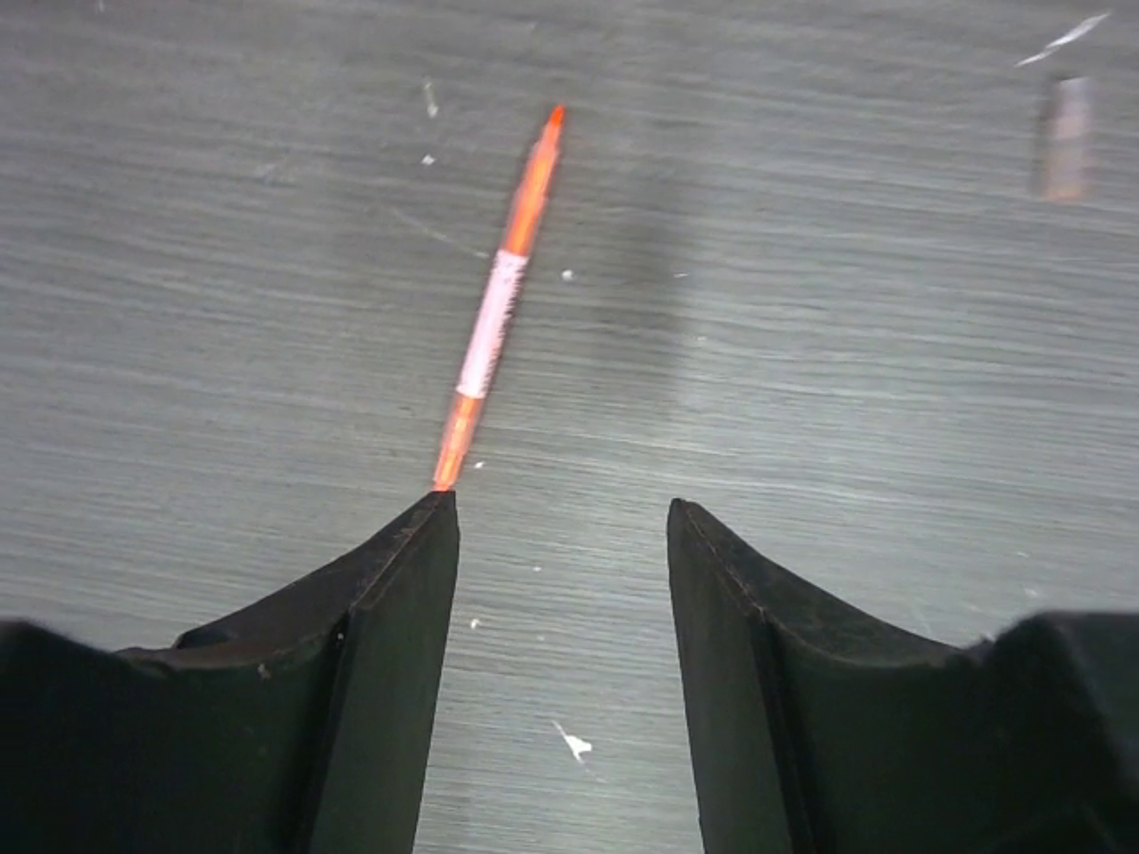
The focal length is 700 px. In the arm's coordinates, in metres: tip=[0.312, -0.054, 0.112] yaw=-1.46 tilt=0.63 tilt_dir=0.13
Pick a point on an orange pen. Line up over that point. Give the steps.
Orange pen: pixel (504, 285)
Spot straight below the gripper: (565, 409)
Offset right in the picture ≈ -0.019 m
Offset up in the picture ≈ 0.042 m
Picture right, in the arm's axes = (cos(yaw), sin(yaw)) = (cos(-1.46), sin(-1.46)) = (0.111, -0.994)
Picture up, in the arm's axes = (-sin(yaw), cos(yaw)) = (0.994, 0.111)
Move = offset right * picture right + offset up * picture up = -0.019 * (0.111, -0.994) + 0.042 * (0.994, 0.111) = (0.040, 0.024) m
Goal = tip + move = (0.312, -0.054) + (0.040, 0.024) = (0.352, -0.030) m
Length of the move = sqrt(0.040^2 + 0.024^2) = 0.047 m
Lined up before the move (within 0.02 m)? 0.047 >= 0.02, so no
